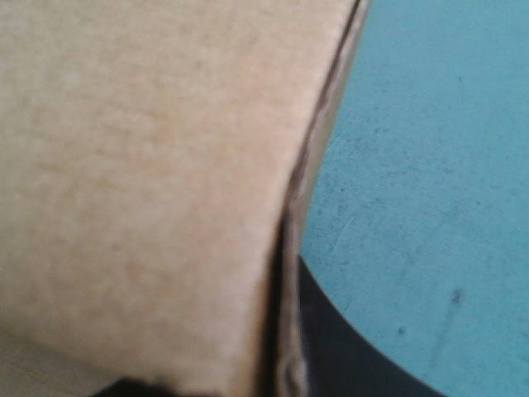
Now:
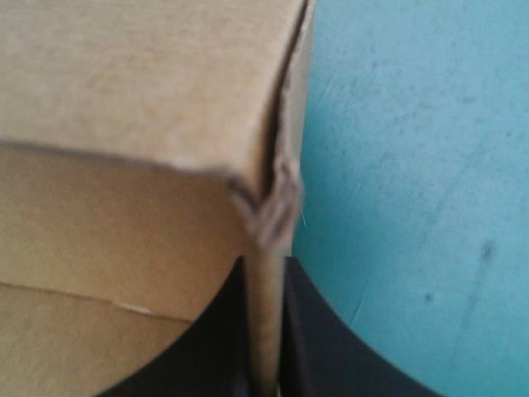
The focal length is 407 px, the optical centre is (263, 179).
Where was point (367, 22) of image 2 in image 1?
[376, 101]
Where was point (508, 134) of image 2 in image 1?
[477, 202]
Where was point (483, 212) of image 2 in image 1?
[454, 262]
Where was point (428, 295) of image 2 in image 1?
[401, 329]
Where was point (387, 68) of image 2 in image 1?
[387, 135]
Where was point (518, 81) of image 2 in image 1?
[486, 164]
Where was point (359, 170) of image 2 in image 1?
[354, 207]
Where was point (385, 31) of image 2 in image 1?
[388, 109]
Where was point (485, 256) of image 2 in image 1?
[454, 301]
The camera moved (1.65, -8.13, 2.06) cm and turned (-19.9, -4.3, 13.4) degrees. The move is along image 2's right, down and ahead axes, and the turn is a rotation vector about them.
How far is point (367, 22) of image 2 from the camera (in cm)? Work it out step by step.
Match in image 1: (376, 101)
Lens distortion: small
Without the rotation = (376, 101) rotated by (19.9, 4.3, -13.4) degrees = (387, -101)
Parallax in y = -101 - 22 = -123 px
Pixels from centre = -101 - 179 = -280 px
Depth = (focal length * move down - pixels from centre * move ahead) / parallax = (407 * (-8.13) - (-280) * 2.06) / (-123) = (-3308.91 - (-576.8)) / (-123) = -2732.11 / (-123) = 22.2 cm
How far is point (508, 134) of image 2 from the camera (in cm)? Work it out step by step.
Match in image 1: (477, 202)
Lens distortion: small
Without the rotation = (477, 202) rotated by (19.9, 4.3, -13.4) degrees = (515, -5)
Parallax in y = -5 - 134 = -139 px
Pixels from centre = -5 - 179 = -184 px
Depth = (focal length * move down - pixels from centre * move ahead) / parallax = (407 * (-8.13) - (-184) * 2.06) / (-139) = (-3308.91 - (-379.04)) / (-139) = -2929.87 / (-139) = 21.1 cm
